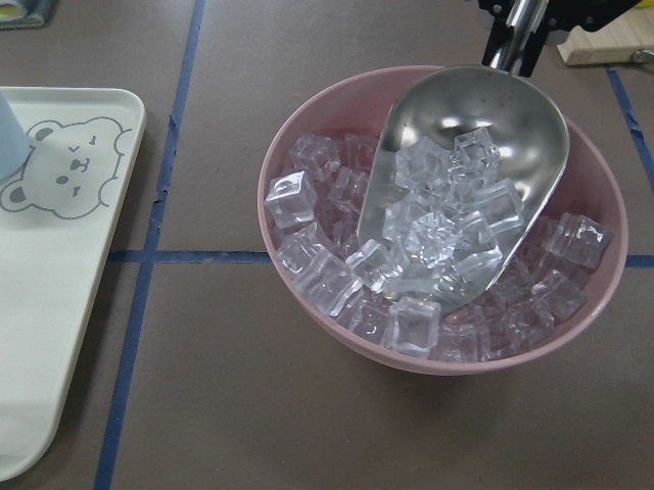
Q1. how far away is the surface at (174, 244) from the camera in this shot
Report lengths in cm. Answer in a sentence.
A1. The range from the camera to the surface at (174, 244) is 35.8 centimeters.

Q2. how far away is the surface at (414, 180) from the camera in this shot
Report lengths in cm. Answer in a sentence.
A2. The range from the camera to the surface at (414, 180) is 27.4 centimeters.

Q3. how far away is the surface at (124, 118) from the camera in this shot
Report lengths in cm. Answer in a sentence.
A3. The range from the camera to the surface at (124, 118) is 41.3 centimeters.

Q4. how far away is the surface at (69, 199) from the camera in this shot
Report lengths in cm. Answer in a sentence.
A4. The range from the camera to the surface at (69, 199) is 37.3 centimeters.

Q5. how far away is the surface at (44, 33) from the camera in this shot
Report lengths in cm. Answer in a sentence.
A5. The range from the camera to the surface at (44, 33) is 46.7 centimeters.

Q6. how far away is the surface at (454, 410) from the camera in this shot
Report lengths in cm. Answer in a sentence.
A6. The range from the camera to the surface at (454, 410) is 30.4 centimeters.

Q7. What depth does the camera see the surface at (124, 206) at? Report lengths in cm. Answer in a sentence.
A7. The range from the camera to the surface at (124, 206) is 37.3 centimeters.

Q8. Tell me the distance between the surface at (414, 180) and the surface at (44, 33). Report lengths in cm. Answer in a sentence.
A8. The direct distance between the surface at (414, 180) and the surface at (44, 33) works out to 42.0 centimeters.

